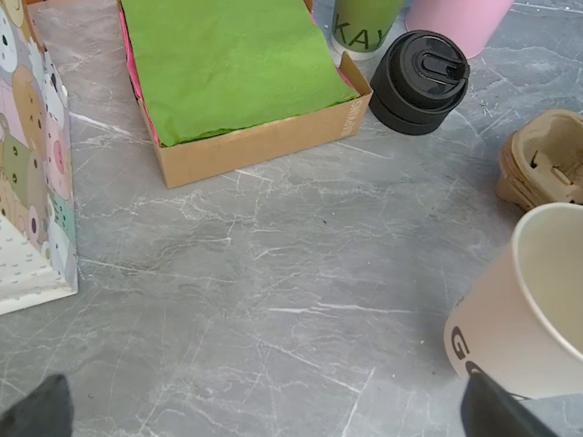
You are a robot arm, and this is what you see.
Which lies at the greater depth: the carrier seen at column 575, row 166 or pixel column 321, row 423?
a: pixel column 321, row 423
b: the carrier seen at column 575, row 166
b

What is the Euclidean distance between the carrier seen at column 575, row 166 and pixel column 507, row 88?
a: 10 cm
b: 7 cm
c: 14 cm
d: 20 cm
c

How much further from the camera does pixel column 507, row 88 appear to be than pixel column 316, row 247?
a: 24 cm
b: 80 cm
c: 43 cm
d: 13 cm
d

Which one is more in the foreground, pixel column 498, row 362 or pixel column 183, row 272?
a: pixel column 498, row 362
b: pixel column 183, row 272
a

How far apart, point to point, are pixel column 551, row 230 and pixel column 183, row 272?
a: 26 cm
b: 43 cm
a

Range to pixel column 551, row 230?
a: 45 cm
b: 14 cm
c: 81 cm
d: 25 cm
d

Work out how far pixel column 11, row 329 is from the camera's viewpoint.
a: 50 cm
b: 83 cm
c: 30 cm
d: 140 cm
c

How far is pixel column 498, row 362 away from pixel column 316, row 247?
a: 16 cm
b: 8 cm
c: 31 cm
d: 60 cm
a

